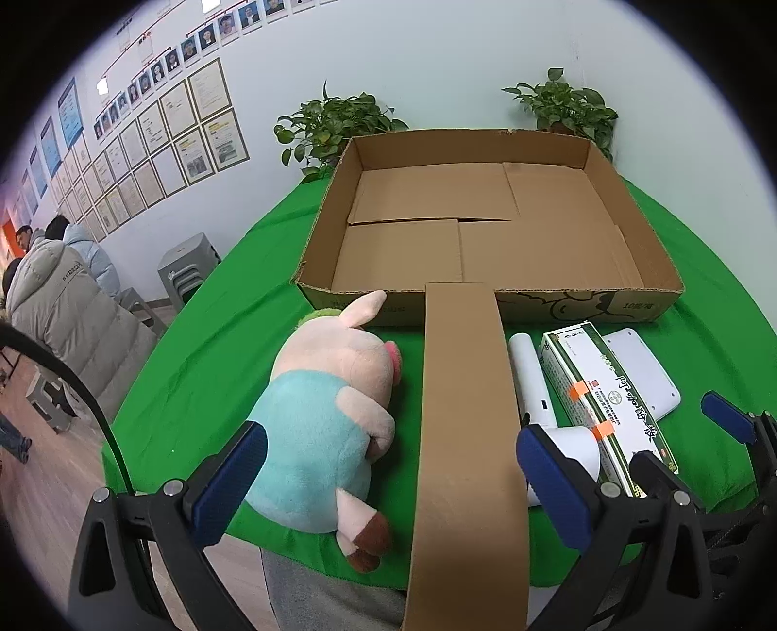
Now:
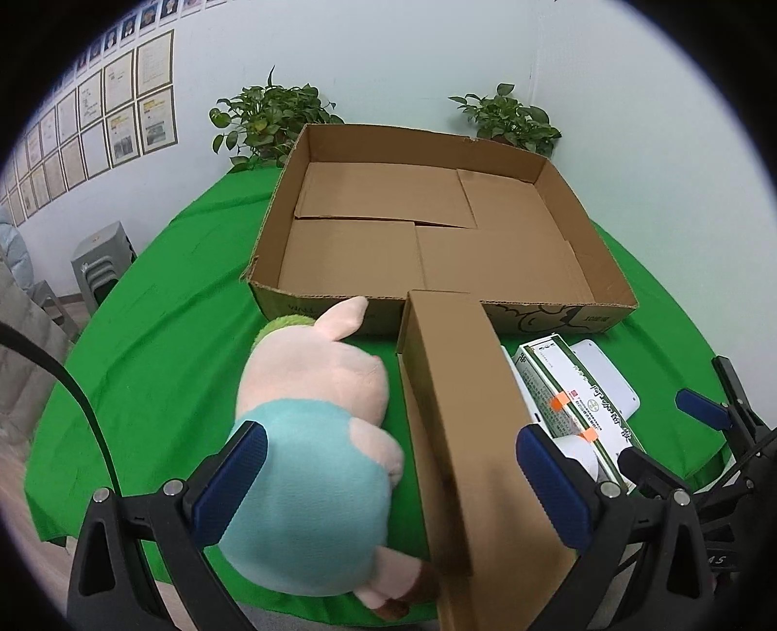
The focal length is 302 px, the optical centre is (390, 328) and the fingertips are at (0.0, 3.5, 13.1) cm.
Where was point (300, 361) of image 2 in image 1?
[315, 343]
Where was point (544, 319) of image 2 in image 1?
[577, 306]
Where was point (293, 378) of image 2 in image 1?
[307, 356]
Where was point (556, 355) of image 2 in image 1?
[582, 343]
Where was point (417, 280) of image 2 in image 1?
[456, 274]
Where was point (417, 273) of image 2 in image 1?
[457, 267]
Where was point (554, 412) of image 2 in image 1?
[572, 402]
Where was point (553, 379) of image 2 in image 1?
[574, 368]
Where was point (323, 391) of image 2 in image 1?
[328, 366]
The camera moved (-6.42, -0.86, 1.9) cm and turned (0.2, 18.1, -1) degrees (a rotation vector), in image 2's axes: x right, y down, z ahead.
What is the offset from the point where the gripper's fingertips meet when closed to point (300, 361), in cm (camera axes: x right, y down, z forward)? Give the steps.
Match in image 1: (315, 343)
Lens distortion: small
Without the rotation = (315, 343) rotated by (-0.2, -18.1, 1) degrees = (201, 344)
Parallax in x = 201 - 300 = -99 px
Pixels from centre = 201 - 390 = -189 px
Depth = (focal length * move right - pixels from centre * move ahead) / parallax = (302 * (-6.42) - (-189) * 1.9) / (-99) = (-1938.84 - (-359.1)) / (-99) = -1579.74 / (-99) = 16.0 cm
Right of the camera: about -5.0 cm
Down from the camera: about 1.8 cm
From the fingertips = (right, down, depth) - fingertips = (-5.0, 1.8, 16.0) - (0.0, 3.5, 13.1) = (-5.0, -1.7, 2.9) cm
Would the fingertips close on that exact spot? no
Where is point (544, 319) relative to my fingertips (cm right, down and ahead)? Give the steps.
Match in image 1: (577, 306)
Lens distortion: too large to triangulate
Depth by eye: about 28.6 cm
Right of the camera: about 16.1 cm
Down from the camera: about -1.0 cm
From the fingertips = (right, down, depth) - fingertips = (16.1, -1.0, 28.6) - (0.0, 3.5, 13.1) = (16.1, -4.5, 15.5) cm
Would the fingertips close on that exact spot? no
